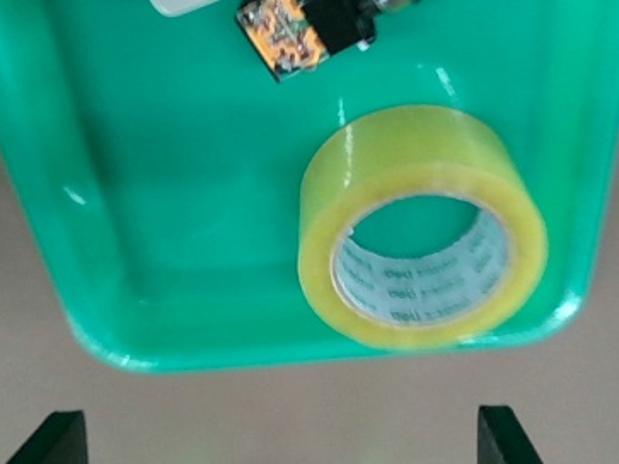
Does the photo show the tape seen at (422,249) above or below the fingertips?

The tape seen at (422,249) appears above the fingertips in the photo.

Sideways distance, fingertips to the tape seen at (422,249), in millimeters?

For the tape seen at (422,249): 60mm right.

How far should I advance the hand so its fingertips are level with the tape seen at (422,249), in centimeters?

Roughly 19cm.

